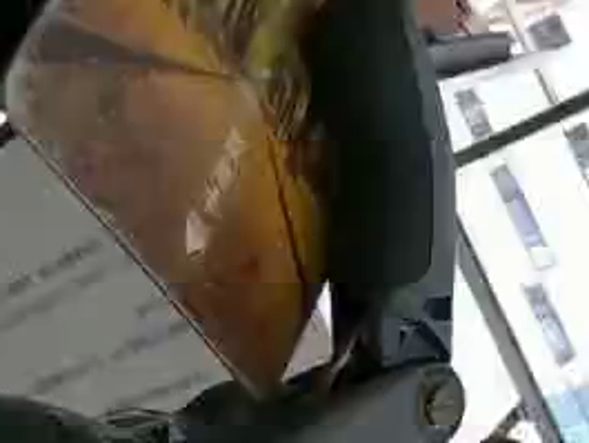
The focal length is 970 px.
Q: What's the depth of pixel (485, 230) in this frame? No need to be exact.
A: 393 cm
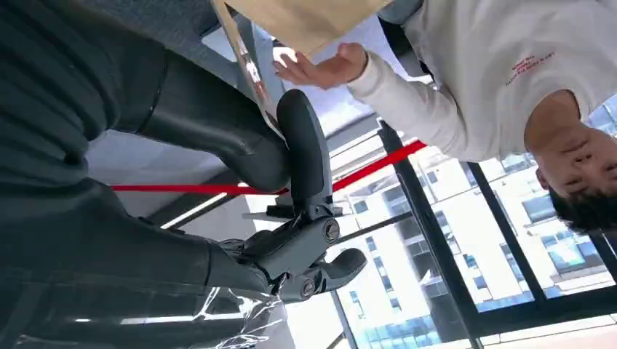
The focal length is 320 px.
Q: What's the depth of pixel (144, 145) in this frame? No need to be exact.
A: 219 cm
